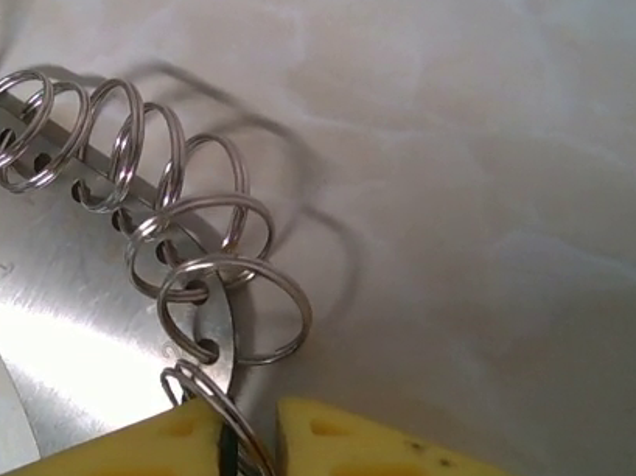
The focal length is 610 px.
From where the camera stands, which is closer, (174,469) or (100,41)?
(174,469)

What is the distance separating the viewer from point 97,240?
0.105 meters

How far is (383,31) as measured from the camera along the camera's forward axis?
0.094 metres

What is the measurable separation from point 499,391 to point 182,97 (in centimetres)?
6.7

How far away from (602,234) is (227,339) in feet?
0.184

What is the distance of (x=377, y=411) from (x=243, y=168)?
0.042m

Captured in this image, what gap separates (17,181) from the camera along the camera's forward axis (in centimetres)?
10.8

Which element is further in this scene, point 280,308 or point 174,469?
point 280,308

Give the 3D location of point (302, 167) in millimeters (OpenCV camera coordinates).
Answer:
(-3, -11, 96)

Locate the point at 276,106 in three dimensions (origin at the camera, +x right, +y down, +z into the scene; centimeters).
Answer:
(-0.7, -2.1, 9.8)

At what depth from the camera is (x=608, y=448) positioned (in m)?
0.085

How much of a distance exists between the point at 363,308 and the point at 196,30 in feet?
0.178

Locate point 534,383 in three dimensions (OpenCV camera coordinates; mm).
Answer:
(29, 20, 88)

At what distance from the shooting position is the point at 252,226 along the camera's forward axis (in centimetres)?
9.8

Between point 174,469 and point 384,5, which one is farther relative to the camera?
point 384,5

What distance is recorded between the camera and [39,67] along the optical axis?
11.0 cm

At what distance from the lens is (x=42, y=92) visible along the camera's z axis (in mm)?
109

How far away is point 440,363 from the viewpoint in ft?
0.298

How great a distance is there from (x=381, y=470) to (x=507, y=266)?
0.109 feet

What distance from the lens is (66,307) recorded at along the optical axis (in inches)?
4.21
